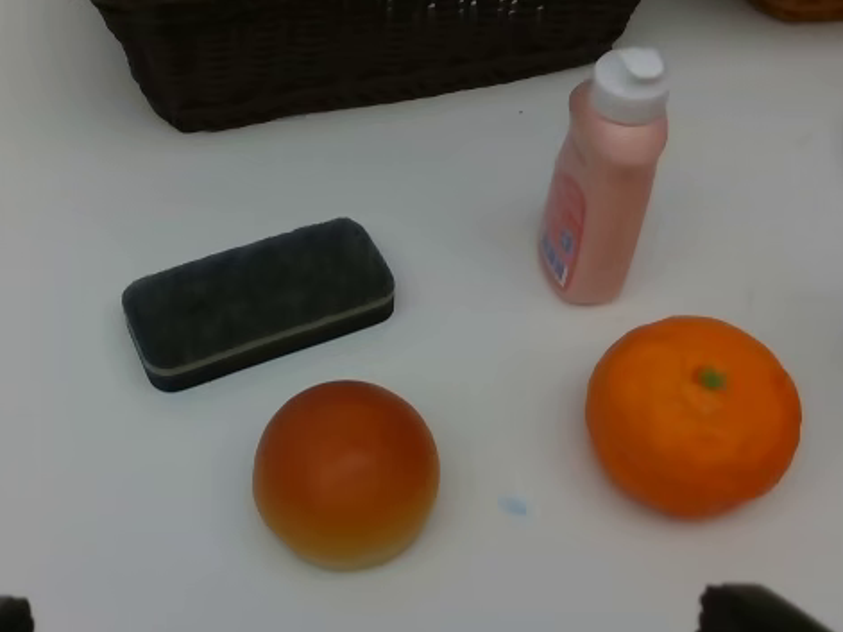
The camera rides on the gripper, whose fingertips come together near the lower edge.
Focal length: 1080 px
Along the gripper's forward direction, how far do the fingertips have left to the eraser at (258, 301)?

Approximately 29cm

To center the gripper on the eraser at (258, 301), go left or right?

Left

